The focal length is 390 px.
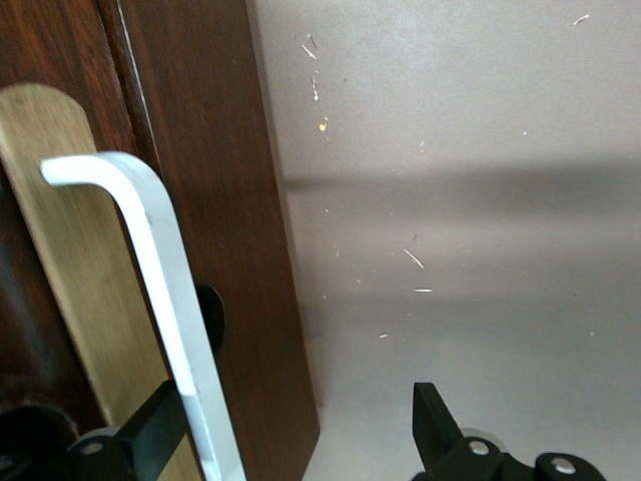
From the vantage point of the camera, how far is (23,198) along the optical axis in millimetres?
107

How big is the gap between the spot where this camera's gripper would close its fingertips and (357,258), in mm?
120

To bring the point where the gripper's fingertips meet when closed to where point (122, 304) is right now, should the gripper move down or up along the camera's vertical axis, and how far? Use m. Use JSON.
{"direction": "up", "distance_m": 0.041}

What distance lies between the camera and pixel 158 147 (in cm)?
15.4

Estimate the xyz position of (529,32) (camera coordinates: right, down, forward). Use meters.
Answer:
(0.104, -0.107, 0.194)

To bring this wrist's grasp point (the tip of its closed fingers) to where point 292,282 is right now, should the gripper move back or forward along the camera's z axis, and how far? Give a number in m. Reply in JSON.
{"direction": "forward", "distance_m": 0.115}

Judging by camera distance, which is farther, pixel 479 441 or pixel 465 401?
pixel 465 401

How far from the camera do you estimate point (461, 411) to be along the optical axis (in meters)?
0.282

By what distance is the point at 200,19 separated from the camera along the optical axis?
7.27 inches

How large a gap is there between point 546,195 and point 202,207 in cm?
18.6

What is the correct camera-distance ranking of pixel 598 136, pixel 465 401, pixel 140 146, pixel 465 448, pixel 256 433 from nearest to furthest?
pixel 465 448 → pixel 140 146 → pixel 598 136 → pixel 256 433 → pixel 465 401

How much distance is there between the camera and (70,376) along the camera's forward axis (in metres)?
0.121

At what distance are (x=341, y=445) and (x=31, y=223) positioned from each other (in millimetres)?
301

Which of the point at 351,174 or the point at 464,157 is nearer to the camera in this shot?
the point at 464,157

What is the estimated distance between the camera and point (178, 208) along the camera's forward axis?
165mm

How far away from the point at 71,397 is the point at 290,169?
17.8cm

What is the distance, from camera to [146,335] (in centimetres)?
14.6

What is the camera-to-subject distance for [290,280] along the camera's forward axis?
0.275 metres

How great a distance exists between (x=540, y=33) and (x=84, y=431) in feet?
0.849

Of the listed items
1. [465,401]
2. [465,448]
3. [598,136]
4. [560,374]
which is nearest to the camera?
[465,448]

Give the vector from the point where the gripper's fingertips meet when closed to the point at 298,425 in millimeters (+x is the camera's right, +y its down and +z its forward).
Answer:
(-8, 71, 120)

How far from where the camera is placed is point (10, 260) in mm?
106

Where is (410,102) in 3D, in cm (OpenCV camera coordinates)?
(5.0, -8.2, 22.2)

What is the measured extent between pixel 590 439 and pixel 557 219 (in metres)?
0.157

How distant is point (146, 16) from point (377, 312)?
21.4 cm

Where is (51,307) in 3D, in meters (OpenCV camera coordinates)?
(-0.081, 0.019, 0.115)

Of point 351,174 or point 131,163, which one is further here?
point 351,174
